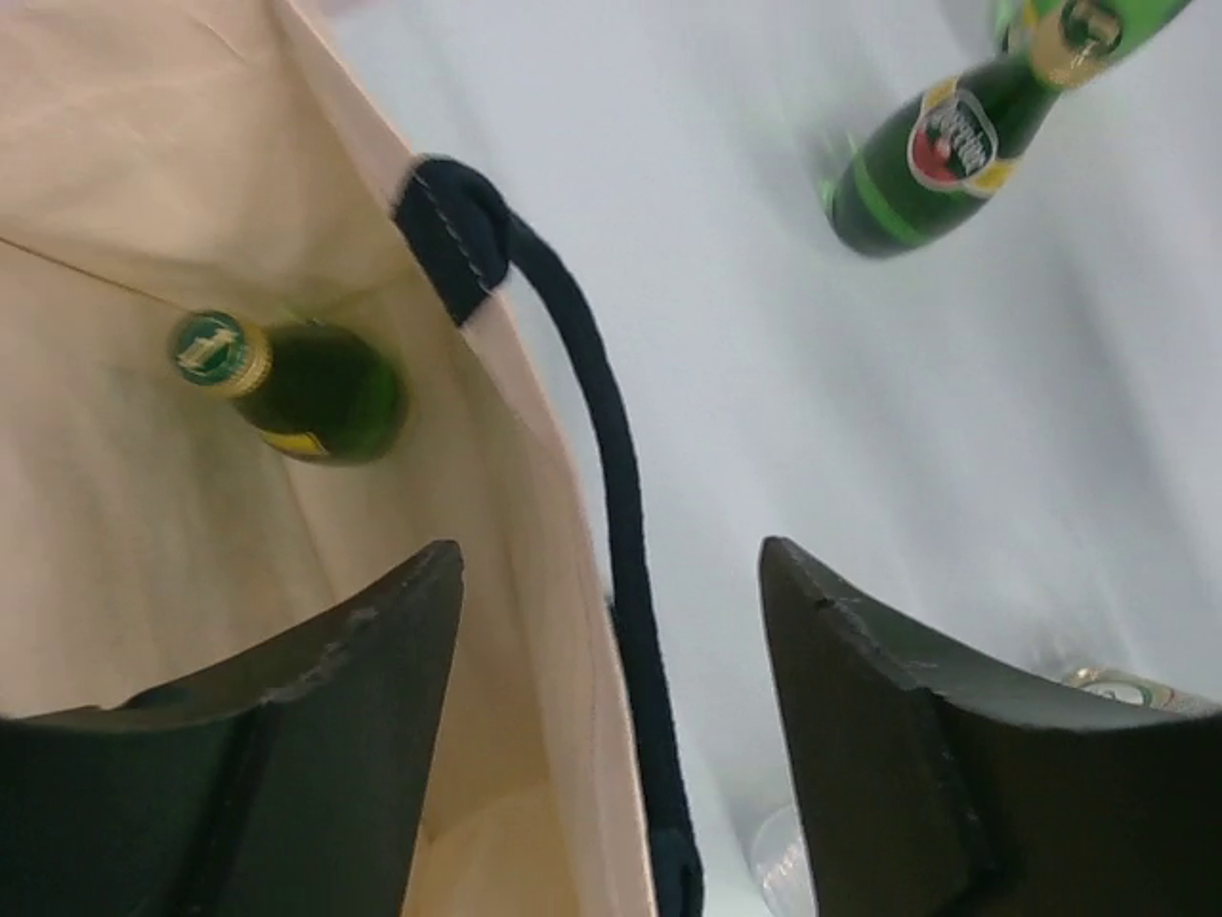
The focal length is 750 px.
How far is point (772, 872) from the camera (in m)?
0.430
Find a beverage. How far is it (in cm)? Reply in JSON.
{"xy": [1138, 688], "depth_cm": 39.0}
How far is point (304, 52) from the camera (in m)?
0.189
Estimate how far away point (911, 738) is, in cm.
7.4
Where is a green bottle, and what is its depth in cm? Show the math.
Pixel: (325, 400)
Endpoints: (281, 451), (294, 323)
Size in the image = √((294 - 281)² + (451 - 323)²) = 129 px
Physical size ≈ 5.6 cm
Distance = focal length × physical size / size in the image = 750 × 5.6 / 129 = 32.6 cm
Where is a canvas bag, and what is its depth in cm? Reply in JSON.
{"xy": [197, 161], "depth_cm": 22.7}
